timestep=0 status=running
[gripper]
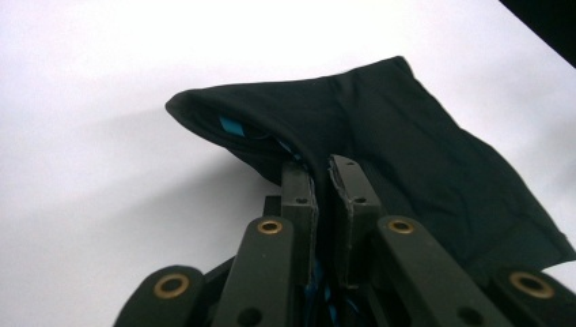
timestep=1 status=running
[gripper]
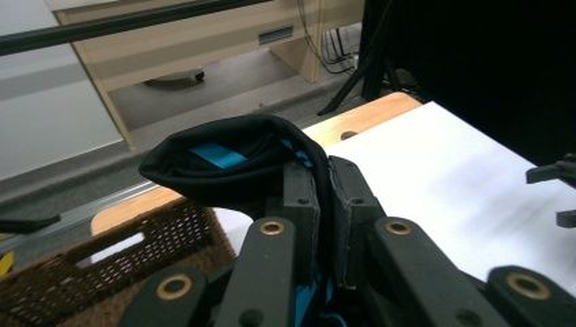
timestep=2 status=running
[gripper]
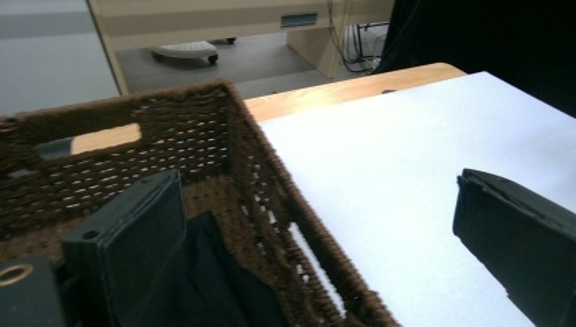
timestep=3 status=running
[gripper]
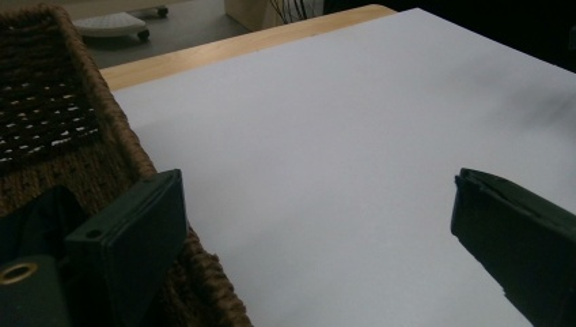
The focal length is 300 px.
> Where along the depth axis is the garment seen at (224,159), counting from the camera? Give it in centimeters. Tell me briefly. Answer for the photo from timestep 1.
The garment seen at (224,159) sits about 12.6 cm away.
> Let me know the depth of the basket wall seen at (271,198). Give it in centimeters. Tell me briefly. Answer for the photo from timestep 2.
It's about 23.7 cm away.
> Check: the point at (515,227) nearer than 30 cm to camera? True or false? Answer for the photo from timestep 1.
False
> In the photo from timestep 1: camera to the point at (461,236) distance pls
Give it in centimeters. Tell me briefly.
I'd say 48.9 cm.
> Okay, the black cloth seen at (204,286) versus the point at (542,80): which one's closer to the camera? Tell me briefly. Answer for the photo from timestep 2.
Looks like the black cloth seen at (204,286).
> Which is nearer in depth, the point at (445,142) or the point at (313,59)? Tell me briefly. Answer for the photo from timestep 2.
the point at (445,142)
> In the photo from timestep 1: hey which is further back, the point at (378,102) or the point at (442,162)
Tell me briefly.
Farther: the point at (378,102)
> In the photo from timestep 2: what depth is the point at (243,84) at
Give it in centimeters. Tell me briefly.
I'd say 172.7 cm.
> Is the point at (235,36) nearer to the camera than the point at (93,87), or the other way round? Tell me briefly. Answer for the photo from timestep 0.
The nearer one is the point at (93,87).
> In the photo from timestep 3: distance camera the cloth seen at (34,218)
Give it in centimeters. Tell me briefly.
The cloth seen at (34,218) sits about 18.3 cm away.
